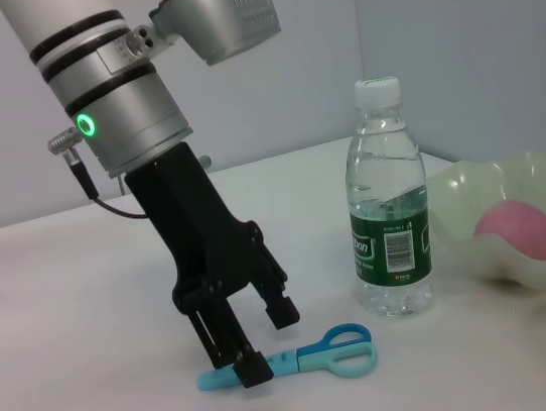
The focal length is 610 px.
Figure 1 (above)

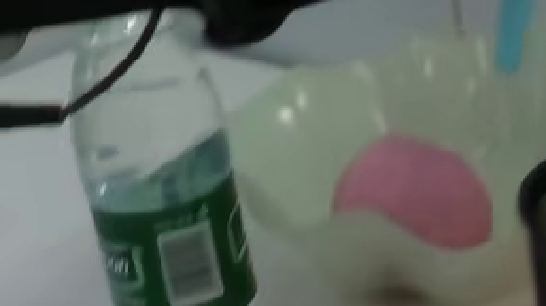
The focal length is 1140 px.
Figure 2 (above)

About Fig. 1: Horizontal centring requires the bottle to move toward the left.
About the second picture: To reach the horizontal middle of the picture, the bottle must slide right.
